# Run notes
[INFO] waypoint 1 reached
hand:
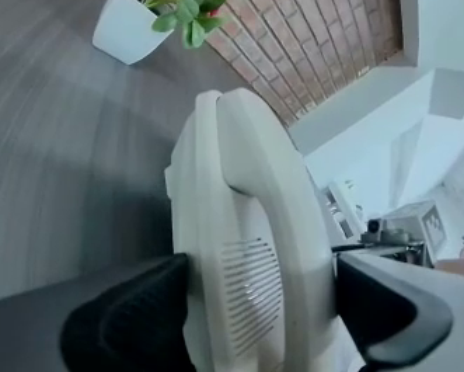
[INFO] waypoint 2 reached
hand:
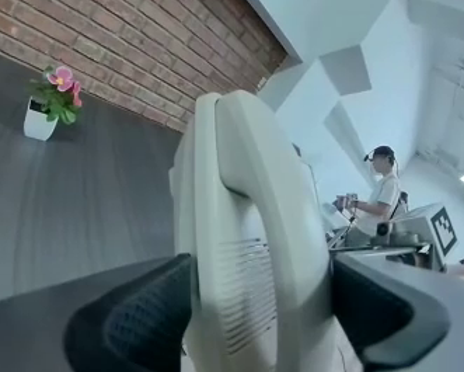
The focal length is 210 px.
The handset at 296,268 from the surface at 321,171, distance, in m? Around 2.263 meters.
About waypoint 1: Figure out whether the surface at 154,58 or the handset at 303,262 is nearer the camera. The handset at 303,262.
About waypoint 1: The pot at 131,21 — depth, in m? Around 0.153 meters.
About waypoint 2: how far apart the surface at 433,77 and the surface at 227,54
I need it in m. Around 3.047 meters.
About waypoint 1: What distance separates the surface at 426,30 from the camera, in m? Around 0.451 meters.
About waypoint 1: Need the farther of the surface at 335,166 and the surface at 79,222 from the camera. The surface at 335,166.
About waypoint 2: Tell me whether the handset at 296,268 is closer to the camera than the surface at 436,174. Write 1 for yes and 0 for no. 1
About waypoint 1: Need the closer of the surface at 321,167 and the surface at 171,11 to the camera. The surface at 171,11.
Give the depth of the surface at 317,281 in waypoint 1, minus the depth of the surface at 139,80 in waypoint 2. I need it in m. -0.656 meters.
